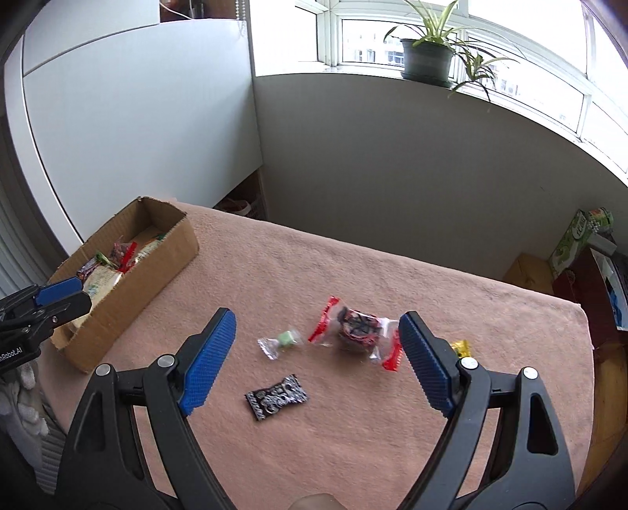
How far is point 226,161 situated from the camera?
0.633 m

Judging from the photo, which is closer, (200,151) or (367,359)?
(367,359)

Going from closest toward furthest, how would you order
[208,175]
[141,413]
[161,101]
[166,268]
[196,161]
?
[141,413] → [166,268] → [161,101] → [196,161] → [208,175]

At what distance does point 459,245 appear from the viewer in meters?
0.715

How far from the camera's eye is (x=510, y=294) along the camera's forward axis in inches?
9.49

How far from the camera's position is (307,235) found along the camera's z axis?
33.5 cm

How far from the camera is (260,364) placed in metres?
0.209

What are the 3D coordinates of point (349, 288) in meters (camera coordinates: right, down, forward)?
(0.038, 0.047, 0.271)

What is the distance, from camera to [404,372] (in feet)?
0.644

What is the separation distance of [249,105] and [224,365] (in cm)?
71.6

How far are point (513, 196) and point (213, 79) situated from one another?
894mm

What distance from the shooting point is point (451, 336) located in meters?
0.217

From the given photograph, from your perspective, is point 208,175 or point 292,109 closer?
point 208,175

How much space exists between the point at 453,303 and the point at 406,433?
0.515 ft

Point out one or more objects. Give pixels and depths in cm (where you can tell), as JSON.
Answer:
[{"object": "black packet", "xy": [276, 397], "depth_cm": 17.8}, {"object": "potted plant", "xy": [428, 59], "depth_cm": 40.8}, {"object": "box", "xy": [157, 267], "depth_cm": 25.1}, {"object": "green candy", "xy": [283, 340], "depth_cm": 21.7}, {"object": "red-ended clear packet", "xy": [359, 332]}, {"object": "yellow candy", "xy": [461, 347], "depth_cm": 20.0}]

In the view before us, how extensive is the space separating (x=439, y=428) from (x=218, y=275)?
0.982 feet

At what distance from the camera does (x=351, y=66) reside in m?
1.063

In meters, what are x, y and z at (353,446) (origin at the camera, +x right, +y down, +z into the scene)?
(0.032, 0.167, 0.150)
